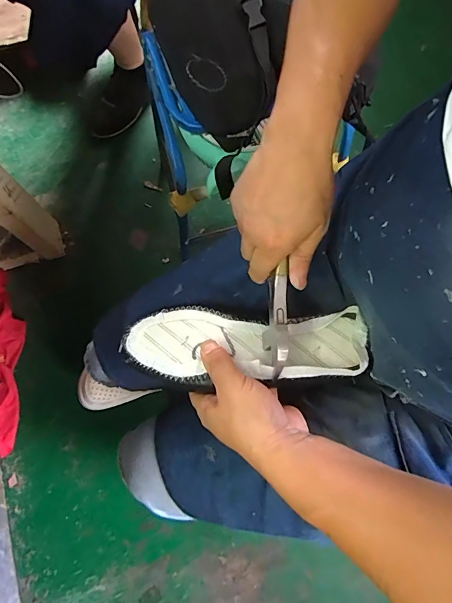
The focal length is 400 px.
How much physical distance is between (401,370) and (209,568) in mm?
763

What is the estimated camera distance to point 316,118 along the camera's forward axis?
0.298 metres

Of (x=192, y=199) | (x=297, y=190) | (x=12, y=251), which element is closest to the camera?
(x=297, y=190)

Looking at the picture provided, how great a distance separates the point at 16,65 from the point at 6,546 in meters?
1.183

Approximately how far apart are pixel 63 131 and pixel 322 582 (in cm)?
129.8

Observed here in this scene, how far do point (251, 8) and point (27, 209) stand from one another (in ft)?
1.926

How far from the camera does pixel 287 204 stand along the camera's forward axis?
31.0 cm

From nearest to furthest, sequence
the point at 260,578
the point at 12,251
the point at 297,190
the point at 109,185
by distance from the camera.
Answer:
the point at 297,190
the point at 260,578
the point at 12,251
the point at 109,185

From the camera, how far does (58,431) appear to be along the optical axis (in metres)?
0.980

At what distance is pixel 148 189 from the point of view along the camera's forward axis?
42.68 inches

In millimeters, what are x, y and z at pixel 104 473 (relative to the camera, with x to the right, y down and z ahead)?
(-270, 382, 920)

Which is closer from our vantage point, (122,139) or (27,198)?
(27,198)

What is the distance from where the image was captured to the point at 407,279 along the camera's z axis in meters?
0.280

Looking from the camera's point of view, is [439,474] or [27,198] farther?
[27,198]

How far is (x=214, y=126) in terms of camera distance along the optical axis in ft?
1.698

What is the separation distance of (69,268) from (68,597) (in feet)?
2.383

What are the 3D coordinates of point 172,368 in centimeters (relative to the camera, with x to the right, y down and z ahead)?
(-5.0, 6.3, 38.5)

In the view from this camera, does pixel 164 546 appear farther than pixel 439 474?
Yes

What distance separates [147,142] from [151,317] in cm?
83.6

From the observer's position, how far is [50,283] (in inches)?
40.41

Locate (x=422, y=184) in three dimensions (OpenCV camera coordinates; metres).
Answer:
(0.137, -0.082, 0.268)

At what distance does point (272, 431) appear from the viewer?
1.048 feet

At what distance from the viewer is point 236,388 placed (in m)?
0.335
